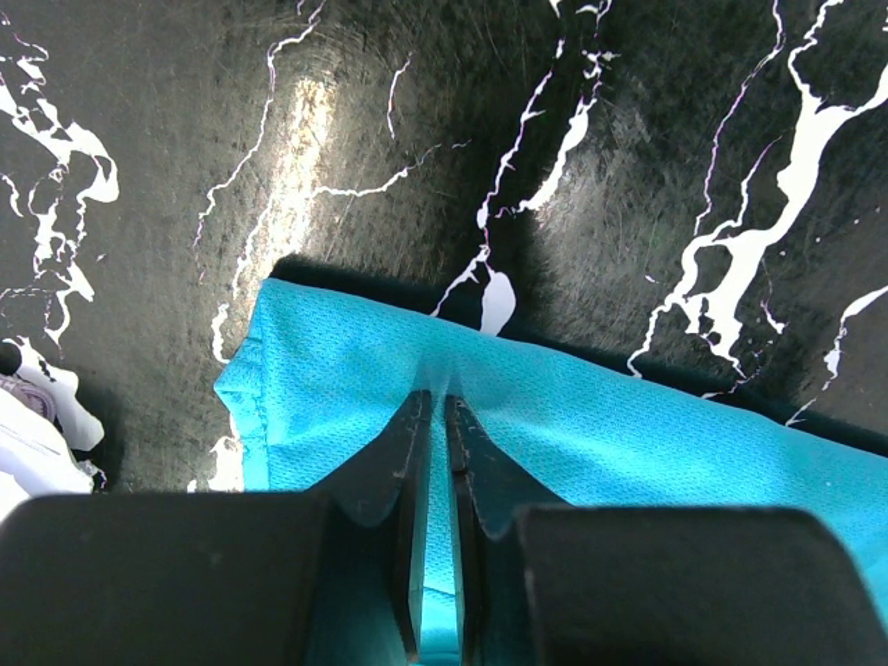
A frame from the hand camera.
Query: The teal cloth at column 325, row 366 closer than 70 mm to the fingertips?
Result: yes
